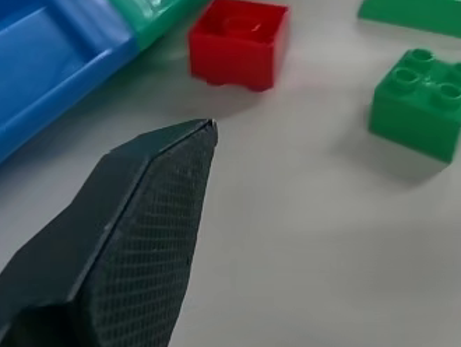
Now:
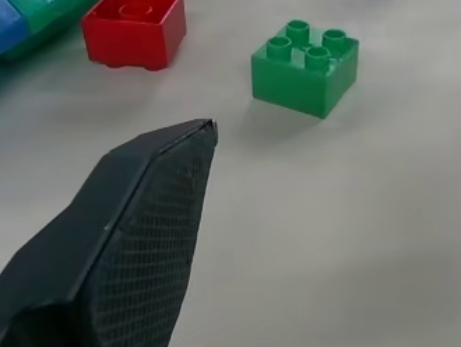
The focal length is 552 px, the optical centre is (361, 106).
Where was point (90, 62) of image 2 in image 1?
[191, 78]
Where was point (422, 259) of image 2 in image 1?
out of view
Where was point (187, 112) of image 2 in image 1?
[299, 146]
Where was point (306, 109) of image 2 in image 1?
[431, 152]
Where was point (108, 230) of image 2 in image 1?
on the gripper
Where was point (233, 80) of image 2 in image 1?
[344, 108]
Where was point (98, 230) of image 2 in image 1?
on the gripper
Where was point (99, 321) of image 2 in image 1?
on the gripper
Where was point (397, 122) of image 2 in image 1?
out of view
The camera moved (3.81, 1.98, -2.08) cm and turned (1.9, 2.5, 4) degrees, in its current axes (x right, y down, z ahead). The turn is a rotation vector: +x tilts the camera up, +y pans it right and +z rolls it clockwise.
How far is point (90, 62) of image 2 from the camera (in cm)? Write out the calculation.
Same point in image 1: (191, 78)
Lens distortion: small
Corrected for the turn = (191, 78) rotated by (-1.9, -2.5, -4) degrees = (163, 109)
Disparity in x = 163 - 90 = 73 px
Pixels from centre = 163 - 361 = -198 px
Depth = (focal length * move right - pixels from centre * move ahead) / disparity = (552 * 3.81 - (-198) * (-2.08)) / 73 = (2103.12 - 411.84) / 73 = 1691.28 / 73 = 23.2 cm
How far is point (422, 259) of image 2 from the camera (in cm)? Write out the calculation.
Same point in image 1: out of view, so can't triangulate
Depth ≈ 15.9 cm
